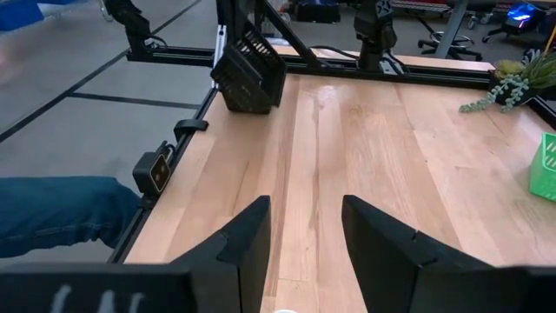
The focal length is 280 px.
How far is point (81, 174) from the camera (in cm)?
146.3
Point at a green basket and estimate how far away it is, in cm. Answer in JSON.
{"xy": [541, 174], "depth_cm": 41.0}
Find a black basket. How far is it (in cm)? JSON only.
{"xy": [248, 74], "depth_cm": 50.7}
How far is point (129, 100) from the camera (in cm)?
204.1
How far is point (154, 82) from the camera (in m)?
2.27
